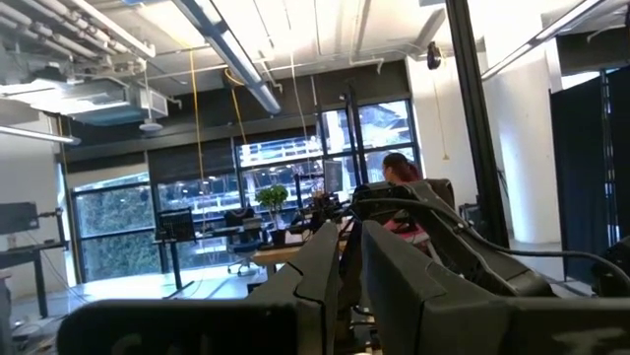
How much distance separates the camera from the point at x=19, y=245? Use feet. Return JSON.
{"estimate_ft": 11.3}
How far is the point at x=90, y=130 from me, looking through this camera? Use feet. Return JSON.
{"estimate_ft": 15.4}
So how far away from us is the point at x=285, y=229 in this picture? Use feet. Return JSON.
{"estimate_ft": 7.6}
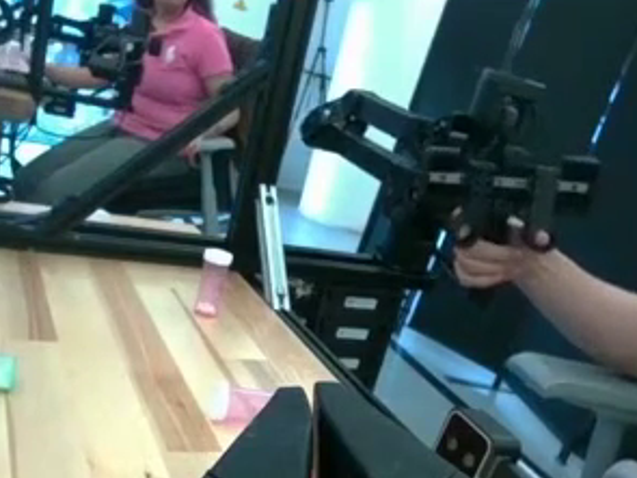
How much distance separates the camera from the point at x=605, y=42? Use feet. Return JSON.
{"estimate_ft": 9.1}
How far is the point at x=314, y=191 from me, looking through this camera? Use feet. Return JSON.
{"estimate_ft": 15.2}
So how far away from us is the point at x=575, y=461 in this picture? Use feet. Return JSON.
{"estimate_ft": 8.5}
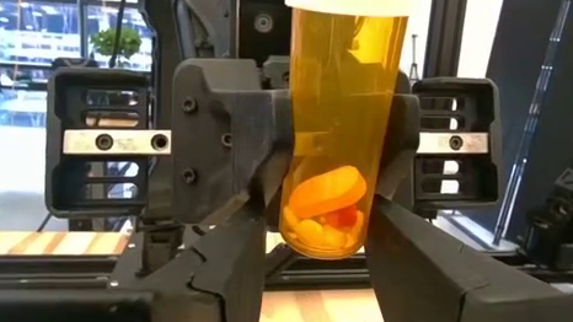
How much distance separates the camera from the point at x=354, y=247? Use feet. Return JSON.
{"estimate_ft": 0.3}
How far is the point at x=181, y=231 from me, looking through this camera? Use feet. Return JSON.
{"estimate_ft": 1.8}
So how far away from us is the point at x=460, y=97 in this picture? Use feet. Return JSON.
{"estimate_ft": 0.6}
